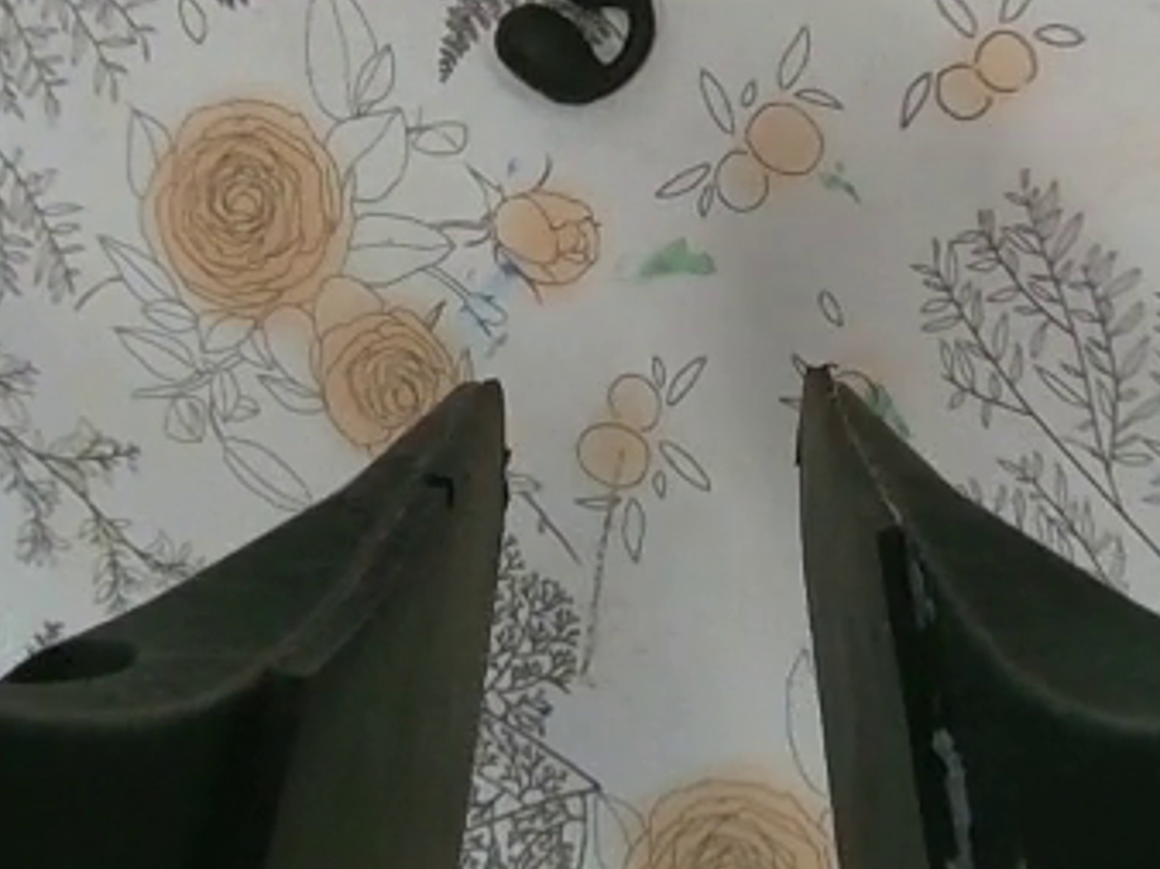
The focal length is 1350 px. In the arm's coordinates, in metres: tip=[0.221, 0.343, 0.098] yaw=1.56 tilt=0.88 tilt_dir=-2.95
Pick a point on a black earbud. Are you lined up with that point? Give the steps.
Black earbud: at (543, 49)
Going straight down, the gripper lands at: (766, 346)
Offset right in the picture ≈ -0.036 m
Offset up in the picture ≈ 0.048 m
Picture right, in the arm's axes = (cos(yaw), sin(yaw)) = (cos(1.56), sin(1.56)) = (0.011, 1.000)
Picture up, in the arm's axes = (-sin(yaw), cos(yaw)) = (-1.000, 0.011)
Move = offset right × picture right + offset up × picture up = -0.036 × (0.011, 1.000) + 0.048 × (-1.000, 0.011) = (-0.048, -0.035) m
Goal = tip + move = (0.221, 0.343) + (-0.048, -0.035) = (0.173, 0.308) m
Length of the move = √((-0.048)² + (-0.035)²) = 0.059 m
Lined up (within 0.02 m)? 0.059 ≥ 0.02, so no
